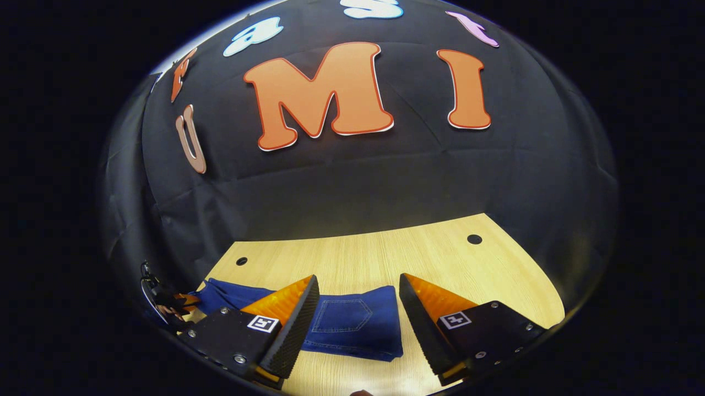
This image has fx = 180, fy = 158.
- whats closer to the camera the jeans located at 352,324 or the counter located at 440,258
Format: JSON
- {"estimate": "jeans"}
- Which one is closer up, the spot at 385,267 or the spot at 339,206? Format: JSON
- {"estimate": "spot at 385,267"}
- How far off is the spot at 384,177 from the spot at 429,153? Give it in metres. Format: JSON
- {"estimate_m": 0.147}
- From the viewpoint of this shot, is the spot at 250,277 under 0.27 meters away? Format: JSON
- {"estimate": false}
